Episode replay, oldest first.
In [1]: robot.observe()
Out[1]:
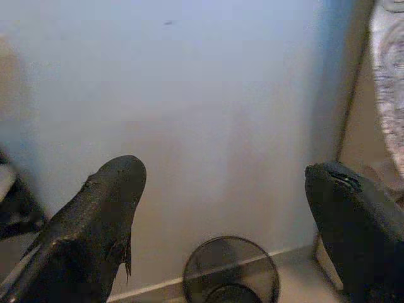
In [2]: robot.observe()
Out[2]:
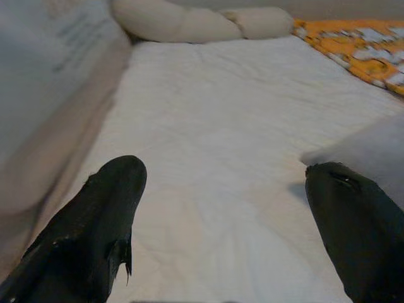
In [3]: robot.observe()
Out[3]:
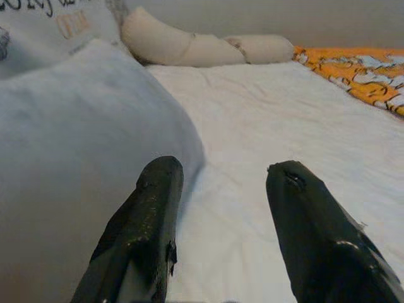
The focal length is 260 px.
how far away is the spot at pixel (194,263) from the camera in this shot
29.6 centimeters
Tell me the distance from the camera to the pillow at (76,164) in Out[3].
19.6 centimeters
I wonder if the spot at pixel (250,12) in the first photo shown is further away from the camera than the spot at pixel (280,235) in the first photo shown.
no
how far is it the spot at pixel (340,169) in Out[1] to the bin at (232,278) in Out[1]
86.7 centimeters
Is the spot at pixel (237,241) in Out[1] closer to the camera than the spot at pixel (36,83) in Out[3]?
no
